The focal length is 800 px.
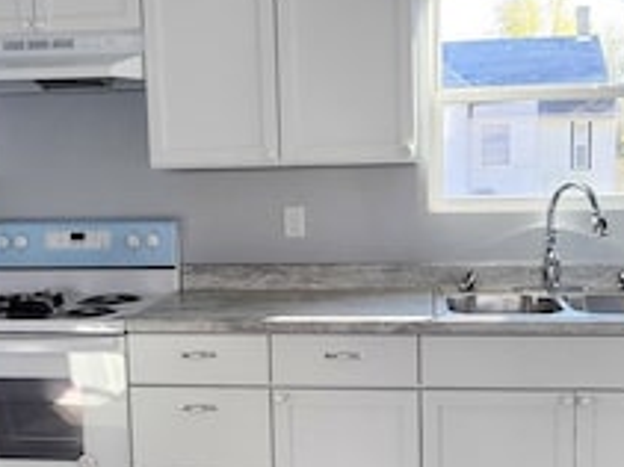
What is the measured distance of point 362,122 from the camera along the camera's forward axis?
2669 millimetres

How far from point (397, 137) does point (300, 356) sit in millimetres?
793

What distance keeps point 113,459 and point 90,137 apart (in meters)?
1.25

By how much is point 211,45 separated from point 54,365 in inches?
45.4

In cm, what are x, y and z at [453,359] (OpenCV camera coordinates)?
(42, 37, 234)

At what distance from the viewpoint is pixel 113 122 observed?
10.1 feet

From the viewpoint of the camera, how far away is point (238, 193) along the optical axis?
3.04 meters

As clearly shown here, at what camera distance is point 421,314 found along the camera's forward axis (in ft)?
7.93

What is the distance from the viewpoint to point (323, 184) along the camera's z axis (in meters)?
2.99

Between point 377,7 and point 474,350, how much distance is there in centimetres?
115

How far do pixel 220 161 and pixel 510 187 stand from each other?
3.50 feet

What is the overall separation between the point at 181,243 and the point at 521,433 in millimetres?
1455

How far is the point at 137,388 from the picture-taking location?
2494mm

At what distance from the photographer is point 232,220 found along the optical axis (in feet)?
10.0

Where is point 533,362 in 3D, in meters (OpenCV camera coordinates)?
(0.65, 0.38, 2.31)

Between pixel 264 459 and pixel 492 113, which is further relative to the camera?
pixel 492 113

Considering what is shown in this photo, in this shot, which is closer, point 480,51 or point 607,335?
point 607,335

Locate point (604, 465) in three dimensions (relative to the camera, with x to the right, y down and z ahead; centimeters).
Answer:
(86, 68, 230)

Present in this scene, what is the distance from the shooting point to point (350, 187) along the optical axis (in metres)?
2.98

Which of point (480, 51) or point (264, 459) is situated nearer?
point (264, 459)

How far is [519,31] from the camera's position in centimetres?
292
